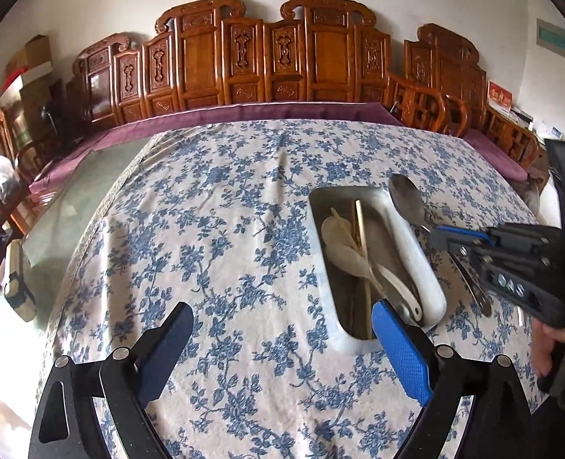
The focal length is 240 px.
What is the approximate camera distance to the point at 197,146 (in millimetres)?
531

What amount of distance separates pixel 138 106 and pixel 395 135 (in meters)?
1.355

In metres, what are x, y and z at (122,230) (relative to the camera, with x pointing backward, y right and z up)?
(-0.336, -0.268, 0.000)

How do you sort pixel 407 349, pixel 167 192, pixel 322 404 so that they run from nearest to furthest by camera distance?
1. pixel 407 349
2. pixel 322 404
3. pixel 167 192

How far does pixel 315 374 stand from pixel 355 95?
1.322 metres

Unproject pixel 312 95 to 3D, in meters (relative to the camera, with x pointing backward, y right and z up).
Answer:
(-1.126, 0.157, 0.721)

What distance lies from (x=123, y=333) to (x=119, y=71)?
153.2 centimetres

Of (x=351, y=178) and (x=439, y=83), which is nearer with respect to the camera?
(x=351, y=178)

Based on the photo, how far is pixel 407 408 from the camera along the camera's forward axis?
0.165 meters

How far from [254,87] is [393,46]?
86.2 cm

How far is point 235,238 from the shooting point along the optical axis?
0.326m

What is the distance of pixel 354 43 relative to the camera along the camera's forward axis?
947 millimetres

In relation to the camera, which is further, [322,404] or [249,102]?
[249,102]

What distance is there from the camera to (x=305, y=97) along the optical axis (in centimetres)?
113.5

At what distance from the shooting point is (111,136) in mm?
997

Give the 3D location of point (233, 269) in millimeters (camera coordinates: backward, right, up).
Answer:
(-290, -62, -50)

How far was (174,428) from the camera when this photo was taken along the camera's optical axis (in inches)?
6.03

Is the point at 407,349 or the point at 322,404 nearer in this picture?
the point at 407,349

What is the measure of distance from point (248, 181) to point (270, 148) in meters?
0.131

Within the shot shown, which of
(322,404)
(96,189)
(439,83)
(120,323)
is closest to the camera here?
(322,404)

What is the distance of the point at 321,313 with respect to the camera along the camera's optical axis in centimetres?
24.8

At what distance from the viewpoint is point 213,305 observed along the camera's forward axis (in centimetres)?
25.5

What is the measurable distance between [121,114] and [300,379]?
1.600 m
